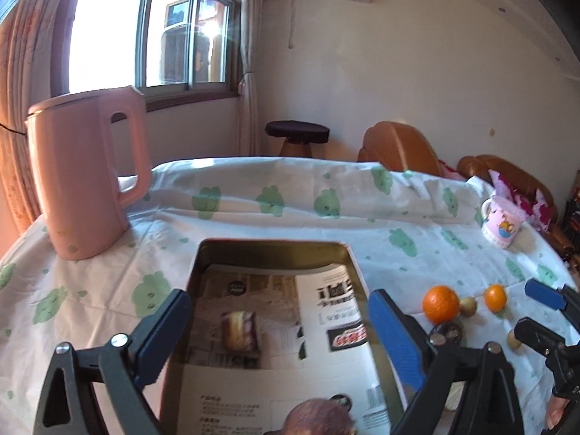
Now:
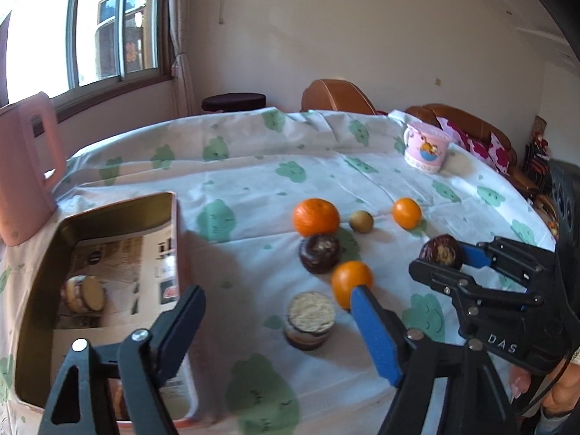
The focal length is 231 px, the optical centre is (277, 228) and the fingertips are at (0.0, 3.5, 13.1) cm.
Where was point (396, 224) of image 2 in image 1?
[486, 307]
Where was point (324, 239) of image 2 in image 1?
[453, 328]
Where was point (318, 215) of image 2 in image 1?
[449, 305]
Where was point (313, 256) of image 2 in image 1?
[445, 343]
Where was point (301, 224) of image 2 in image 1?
[433, 311]
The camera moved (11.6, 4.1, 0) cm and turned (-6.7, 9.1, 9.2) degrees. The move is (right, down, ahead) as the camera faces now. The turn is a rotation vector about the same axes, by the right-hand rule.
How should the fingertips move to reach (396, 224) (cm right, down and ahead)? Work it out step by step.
Match in image 1: (486, 307)
Lens distortion: too large to triangulate
Depth ≈ 25.3 cm
Right of the camera ≈ 14.3 cm
Down from the camera ≈ -0.4 cm
From the fingertips = (right, down, depth) − fingertips = (14.3, -0.4, 25.3) − (0.0, 3.5, 13.1) = (14.3, -3.9, 12.2) cm
Would the fingertips close on that exact spot? no
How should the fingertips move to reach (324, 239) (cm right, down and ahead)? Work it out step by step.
Match in image 1: (453, 328)
Lens distortion: too large to triangulate
Depth ≈ 19.8 cm
Right of the camera = (x − centre x) × depth ÷ focal length = (324 − 277) × 19.8 ÷ 231 = 4.0 cm
Down from the camera = (y − centre y) × depth ÷ focal length = (239 − 228) × 19.8 ÷ 231 = 0.9 cm
From the fingertips = (right, down, depth) − fingertips = (4.0, 0.9, 19.8) − (0.0, 3.5, 13.1) = (4.0, -2.6, 6.7) cm
Would the fingertips close on that exact spot? no
